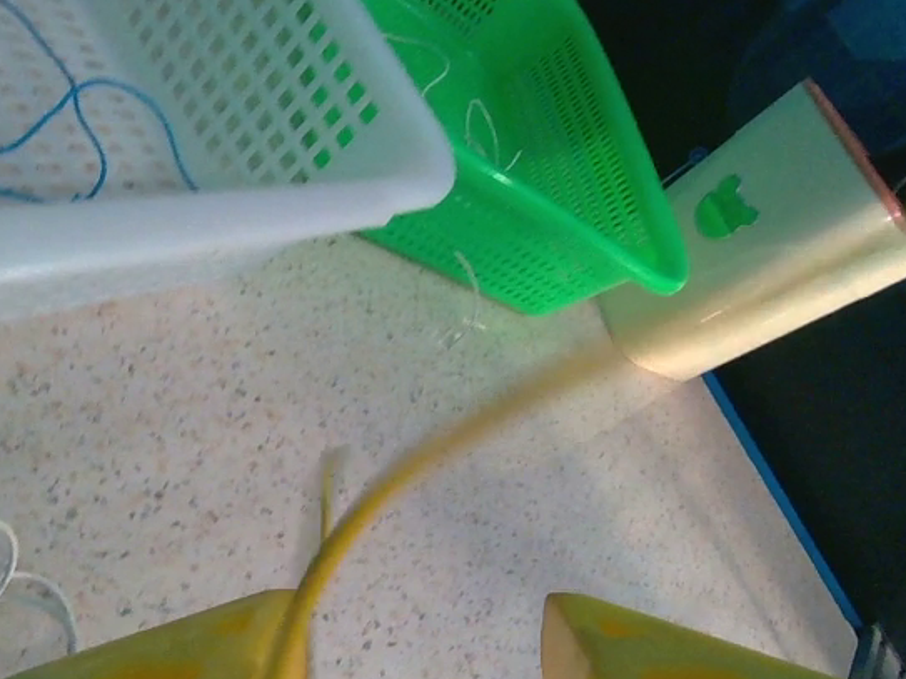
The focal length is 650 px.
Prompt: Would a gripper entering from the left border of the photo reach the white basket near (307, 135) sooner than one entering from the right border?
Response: yes

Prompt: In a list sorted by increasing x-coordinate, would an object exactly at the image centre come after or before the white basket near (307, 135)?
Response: after

